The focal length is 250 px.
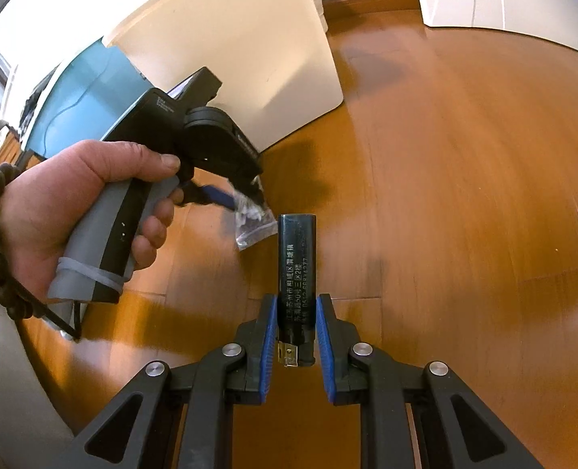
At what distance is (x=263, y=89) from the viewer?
0.252 meters

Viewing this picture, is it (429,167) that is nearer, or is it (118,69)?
(429,167)

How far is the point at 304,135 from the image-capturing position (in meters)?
0.324

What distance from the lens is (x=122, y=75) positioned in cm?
52.9

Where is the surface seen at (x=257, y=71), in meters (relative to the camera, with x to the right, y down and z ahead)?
(-0.036, -0.180, 0.231)

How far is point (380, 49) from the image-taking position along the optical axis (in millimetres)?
389

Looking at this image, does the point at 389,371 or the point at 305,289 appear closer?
the point at 389,371

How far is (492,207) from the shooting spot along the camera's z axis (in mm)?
184

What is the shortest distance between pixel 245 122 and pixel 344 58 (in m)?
0.309

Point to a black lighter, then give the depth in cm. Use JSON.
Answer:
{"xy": [296, 269], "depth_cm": 12.3}

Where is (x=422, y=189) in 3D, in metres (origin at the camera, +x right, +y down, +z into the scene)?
(0.134, -0.046, 0.224)

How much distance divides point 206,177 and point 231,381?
0.336m

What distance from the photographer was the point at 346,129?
0.301 m

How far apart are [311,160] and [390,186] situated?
0.340ft

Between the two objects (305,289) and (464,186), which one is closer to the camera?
(305,289)

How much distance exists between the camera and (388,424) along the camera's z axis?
0.148 ft

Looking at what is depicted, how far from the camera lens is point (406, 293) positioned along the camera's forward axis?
7.44 inches

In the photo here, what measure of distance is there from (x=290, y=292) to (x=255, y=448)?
0.576 ft
